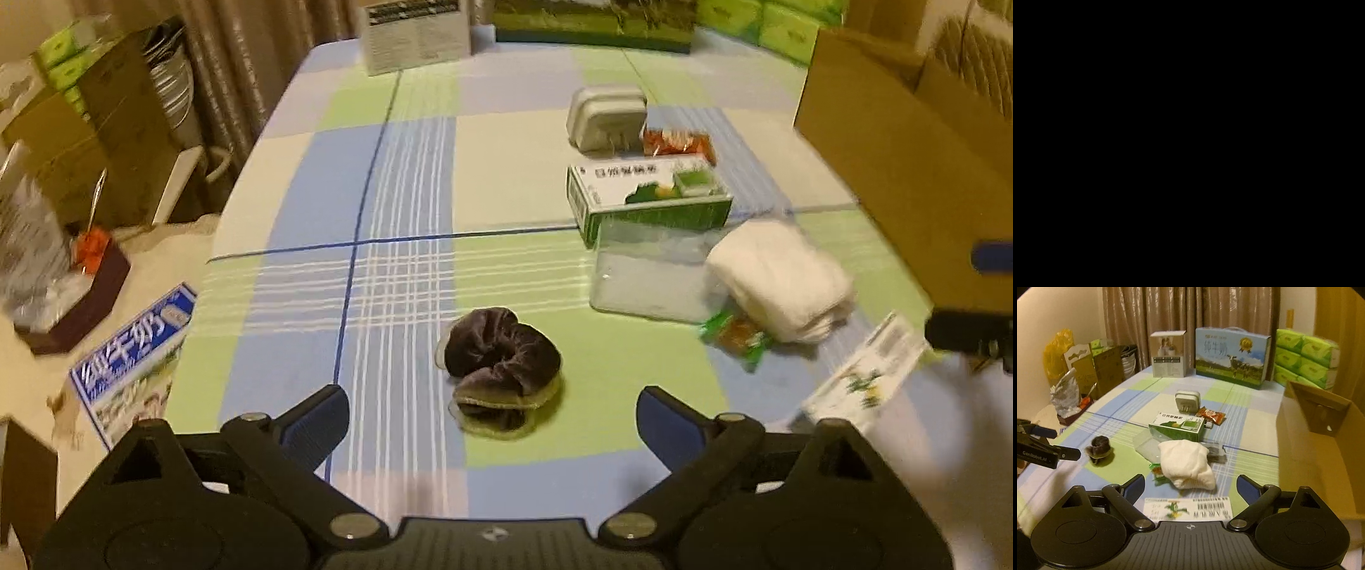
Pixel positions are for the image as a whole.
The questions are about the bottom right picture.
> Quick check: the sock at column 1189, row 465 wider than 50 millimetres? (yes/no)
Yes
